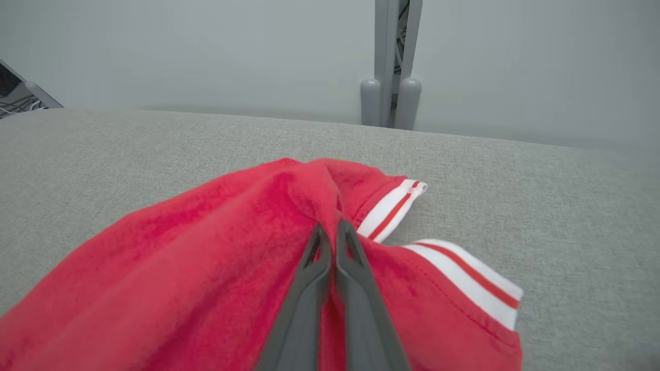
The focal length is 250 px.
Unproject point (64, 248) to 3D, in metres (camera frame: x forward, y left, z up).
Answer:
(0.200, 0.217, -0.035)

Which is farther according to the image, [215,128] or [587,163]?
[215,128]

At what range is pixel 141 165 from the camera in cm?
24.1

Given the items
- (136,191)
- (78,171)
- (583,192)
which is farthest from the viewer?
(78,171)

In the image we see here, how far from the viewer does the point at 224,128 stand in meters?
0.259

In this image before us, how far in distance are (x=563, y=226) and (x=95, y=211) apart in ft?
1.179

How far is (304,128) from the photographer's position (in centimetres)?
24.5

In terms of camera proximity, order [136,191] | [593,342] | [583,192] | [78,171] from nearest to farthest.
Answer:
1. [593,342]
2. [583,192]
3. [136,191]
4. [78,171]

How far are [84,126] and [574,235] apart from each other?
493 millimetres

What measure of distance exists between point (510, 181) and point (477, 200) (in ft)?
0.108

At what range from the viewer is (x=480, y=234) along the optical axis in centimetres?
16.2

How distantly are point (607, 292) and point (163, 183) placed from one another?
32.1 centimetres

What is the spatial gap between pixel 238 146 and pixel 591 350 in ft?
0.919

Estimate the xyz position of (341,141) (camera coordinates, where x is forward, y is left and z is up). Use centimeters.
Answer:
(22.7, -1.0, 5.7)

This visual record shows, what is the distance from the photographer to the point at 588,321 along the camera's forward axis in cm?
12.8

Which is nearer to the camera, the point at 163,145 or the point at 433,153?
the point at 433,153

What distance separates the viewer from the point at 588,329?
0.126 meters

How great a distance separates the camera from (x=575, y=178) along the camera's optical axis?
0.179 meters

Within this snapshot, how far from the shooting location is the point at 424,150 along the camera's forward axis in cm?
21.1

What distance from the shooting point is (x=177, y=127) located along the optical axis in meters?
0.272

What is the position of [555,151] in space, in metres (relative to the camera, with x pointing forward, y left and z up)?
(0.197, -0.181, 0.043)

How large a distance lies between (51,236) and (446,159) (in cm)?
33.9
